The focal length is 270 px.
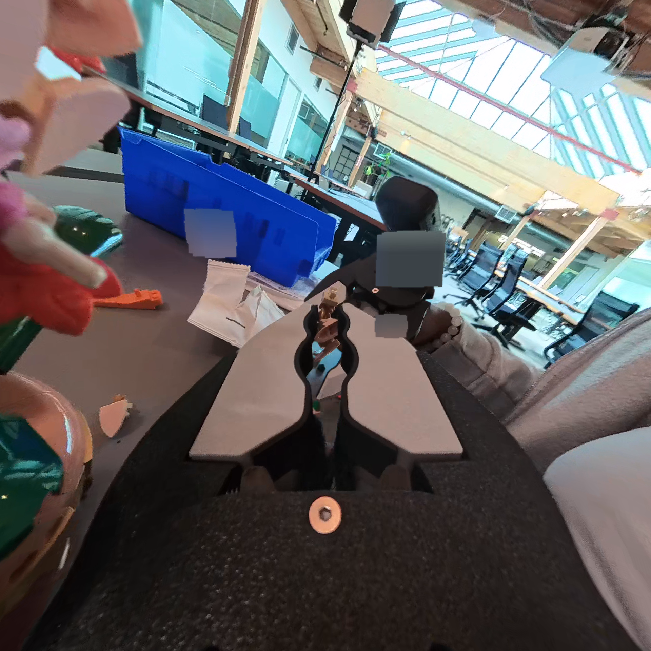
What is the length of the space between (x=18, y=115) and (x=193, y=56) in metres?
6.49

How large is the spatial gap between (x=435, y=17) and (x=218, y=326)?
258.73 inches

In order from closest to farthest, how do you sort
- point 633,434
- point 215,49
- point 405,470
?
point 405,470 → point 633,434 → point 215,49

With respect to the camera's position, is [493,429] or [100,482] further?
[100,482]

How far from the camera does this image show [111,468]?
0.14 m

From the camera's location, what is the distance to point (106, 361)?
0.19 meters

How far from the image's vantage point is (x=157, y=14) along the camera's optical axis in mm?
3785

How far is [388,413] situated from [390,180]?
179 mm

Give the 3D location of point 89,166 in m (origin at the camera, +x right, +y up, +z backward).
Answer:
(-0.426, 0.286, -0.492)

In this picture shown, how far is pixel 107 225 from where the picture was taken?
11.6cm

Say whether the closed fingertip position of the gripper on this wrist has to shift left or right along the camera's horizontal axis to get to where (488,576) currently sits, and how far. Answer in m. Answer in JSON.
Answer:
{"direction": "right", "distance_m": 0.025}

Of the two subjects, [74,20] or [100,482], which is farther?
[100,482]

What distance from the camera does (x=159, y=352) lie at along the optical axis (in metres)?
0.21

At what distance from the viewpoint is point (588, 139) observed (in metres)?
4.76

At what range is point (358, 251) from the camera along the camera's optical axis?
212.7cm

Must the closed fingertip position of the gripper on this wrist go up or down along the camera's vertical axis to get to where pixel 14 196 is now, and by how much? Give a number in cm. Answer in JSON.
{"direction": "up", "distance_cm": 1.8}

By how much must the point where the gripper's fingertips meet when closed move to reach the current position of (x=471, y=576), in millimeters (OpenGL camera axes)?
(22, -48, 102)

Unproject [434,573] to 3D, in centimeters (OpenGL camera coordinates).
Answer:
(1.7, -3.9, -4.3)

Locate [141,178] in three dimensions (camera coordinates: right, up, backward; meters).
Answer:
(-0.247, 0.197, -0.367)

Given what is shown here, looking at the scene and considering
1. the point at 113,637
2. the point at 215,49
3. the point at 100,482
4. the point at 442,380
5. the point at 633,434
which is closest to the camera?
the point at 113,637

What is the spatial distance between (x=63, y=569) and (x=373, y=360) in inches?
5.63

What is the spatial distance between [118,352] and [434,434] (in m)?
0.22

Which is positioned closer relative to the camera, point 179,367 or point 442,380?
point 442,380

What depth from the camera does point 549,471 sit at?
22.2 centimetres

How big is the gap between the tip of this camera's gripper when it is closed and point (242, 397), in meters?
0.08

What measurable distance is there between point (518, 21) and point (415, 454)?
15.470 ft

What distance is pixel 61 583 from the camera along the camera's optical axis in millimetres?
102
